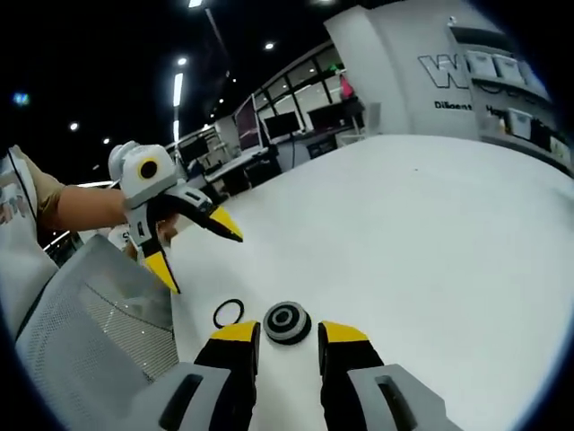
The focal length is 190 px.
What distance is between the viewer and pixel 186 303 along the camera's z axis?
0.24 m

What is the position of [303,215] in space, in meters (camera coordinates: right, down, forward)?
(0.027, -0.022, 0.362)

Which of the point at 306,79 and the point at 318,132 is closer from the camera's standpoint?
the point at 318,132

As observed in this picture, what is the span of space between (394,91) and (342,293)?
2.28 m

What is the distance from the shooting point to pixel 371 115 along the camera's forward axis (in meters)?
1.75

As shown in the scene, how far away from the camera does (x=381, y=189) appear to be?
35.5 centimetres

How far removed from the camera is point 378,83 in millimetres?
1502

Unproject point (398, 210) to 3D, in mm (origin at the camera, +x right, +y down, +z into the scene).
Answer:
(179, -28, 274)

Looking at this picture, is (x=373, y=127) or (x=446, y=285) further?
(x=373, y=127)

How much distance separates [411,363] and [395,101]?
2298 millimetres

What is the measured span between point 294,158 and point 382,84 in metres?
1.38

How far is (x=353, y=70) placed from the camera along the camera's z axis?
1.61 meters

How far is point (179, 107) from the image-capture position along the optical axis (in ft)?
9.08

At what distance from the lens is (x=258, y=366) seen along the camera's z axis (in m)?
0.14

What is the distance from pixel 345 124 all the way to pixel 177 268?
252.1 centimetres

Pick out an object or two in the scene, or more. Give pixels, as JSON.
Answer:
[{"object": "ring", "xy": [228, 312]}]

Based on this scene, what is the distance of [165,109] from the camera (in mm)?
2544

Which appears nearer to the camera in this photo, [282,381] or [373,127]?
[282,381]
